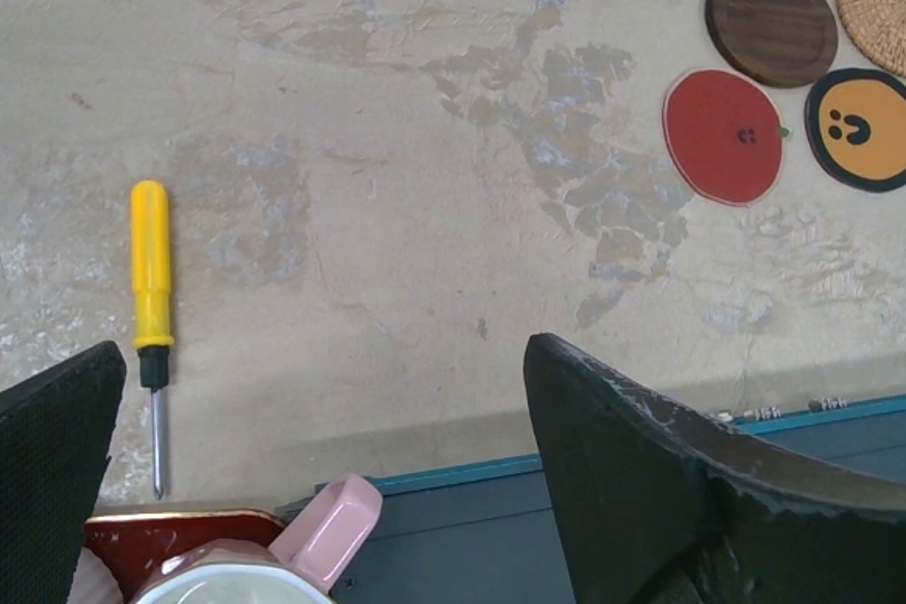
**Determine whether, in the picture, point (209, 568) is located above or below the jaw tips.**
Point (209, 568) appears below the jaw tips in the picture.

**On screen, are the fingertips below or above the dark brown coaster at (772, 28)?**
In the frame, the fingertips are below the dark brown coaster at (772, 28).

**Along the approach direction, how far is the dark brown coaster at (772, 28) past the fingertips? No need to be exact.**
Roughly 30 centimeters ahead of the tips.

